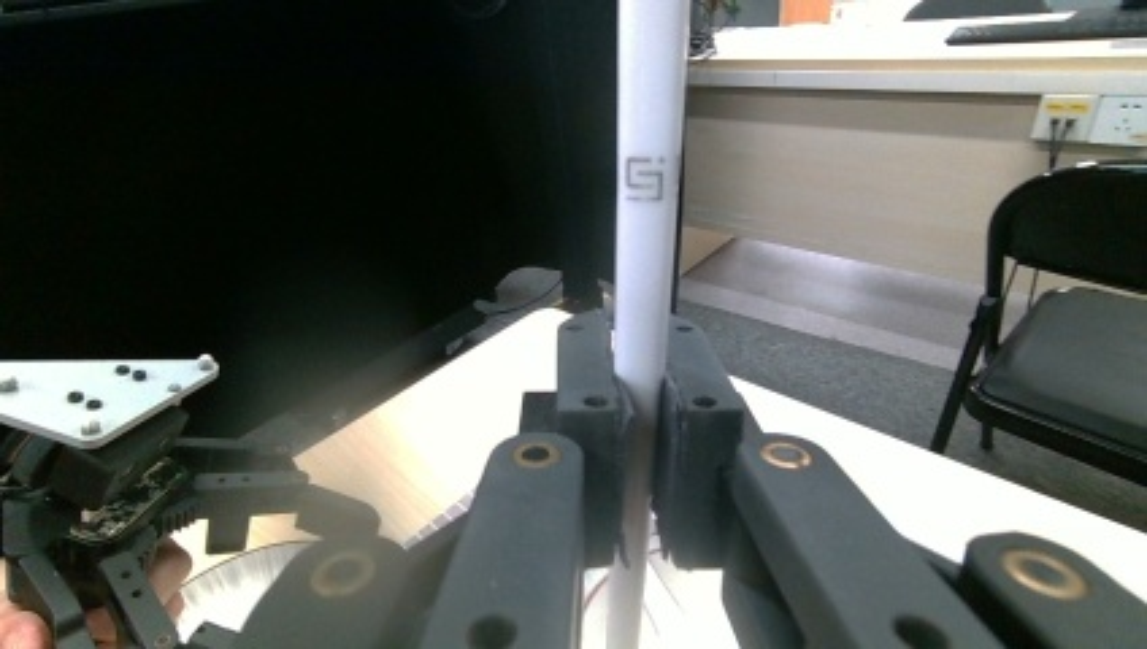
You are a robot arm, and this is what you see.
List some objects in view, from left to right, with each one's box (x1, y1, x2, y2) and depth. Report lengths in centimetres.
- black monitor: [0, 0, 579, 435], 126.8 cm
- black folding chair: [931, 160, 1147, 484], 79.7 cm
- white power outlet: [1031, 95, 1101, 143], 108.6 cm

